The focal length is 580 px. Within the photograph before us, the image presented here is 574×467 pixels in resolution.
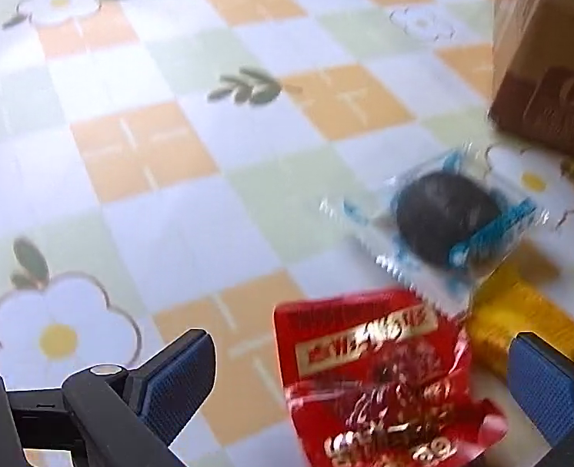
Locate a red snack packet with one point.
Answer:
(386, 392)

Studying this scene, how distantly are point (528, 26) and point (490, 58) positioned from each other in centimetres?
10.2

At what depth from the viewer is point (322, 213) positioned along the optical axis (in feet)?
0.801

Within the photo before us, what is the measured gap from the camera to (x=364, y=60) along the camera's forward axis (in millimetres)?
322

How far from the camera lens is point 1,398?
8.8 cm

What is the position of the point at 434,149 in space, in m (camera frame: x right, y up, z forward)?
(0.074, 0.042, 0.281)

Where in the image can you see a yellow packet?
(532,323)

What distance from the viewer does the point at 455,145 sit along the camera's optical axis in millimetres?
285

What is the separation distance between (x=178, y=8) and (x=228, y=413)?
0.252m

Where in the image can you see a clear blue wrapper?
(443, 214)

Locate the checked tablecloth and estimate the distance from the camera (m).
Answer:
(101,68), 0.286 m

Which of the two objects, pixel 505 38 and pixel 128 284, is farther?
pixel 505 38

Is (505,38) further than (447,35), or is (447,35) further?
(447,35)

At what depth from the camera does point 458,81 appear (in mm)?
324

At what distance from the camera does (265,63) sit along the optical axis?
1.009 feet

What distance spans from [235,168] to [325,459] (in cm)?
14.0

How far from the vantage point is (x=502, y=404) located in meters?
0.194

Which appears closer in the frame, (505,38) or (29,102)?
(29,102)

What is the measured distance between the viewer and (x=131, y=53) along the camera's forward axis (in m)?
0.297

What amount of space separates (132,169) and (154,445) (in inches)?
7.22

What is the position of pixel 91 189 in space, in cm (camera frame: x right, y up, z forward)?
(-8.4, 1.8, 23.5)
